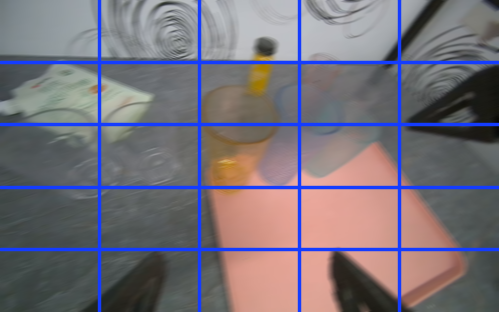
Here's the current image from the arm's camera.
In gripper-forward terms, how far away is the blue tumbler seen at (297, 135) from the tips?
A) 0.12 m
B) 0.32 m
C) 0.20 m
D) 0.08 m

A)

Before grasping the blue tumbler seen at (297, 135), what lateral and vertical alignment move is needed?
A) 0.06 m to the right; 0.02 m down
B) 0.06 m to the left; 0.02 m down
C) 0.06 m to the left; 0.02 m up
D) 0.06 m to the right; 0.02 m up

D)

